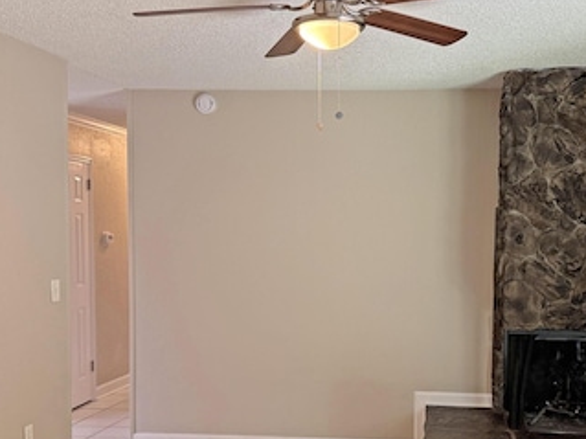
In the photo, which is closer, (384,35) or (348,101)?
(384,35)

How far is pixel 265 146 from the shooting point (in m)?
5.10

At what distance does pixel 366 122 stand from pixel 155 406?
2.45 m

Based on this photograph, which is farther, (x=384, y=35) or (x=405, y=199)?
(x=405, y=199)

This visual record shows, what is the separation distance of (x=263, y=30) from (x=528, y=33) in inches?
48.9

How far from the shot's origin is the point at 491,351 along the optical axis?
4.64 metres

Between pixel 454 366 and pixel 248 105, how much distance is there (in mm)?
2232

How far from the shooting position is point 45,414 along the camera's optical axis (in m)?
4.17

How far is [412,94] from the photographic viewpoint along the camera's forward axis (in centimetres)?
487

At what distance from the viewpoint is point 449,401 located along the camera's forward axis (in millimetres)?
4717

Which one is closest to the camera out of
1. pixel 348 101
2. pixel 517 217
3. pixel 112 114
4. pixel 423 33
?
pixel 423 33

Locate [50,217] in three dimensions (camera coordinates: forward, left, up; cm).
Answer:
(429, 131, 0)

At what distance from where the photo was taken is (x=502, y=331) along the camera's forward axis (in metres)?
4.27

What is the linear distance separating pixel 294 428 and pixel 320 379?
396 millimetres

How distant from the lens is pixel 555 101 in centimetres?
414

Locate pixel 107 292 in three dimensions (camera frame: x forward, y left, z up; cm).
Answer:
(702, 167, -69)

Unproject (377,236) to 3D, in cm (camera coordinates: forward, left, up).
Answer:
(491, -57, -11)

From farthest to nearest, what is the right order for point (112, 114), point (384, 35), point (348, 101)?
1. point (112, 114)
2. point (348, 101)
3. point (384, 35)

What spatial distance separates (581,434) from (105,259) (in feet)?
15.0

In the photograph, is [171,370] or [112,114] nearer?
[171,370]

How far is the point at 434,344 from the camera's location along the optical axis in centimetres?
478

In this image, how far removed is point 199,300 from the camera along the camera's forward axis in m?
5.16

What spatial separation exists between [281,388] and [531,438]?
180 centimetres
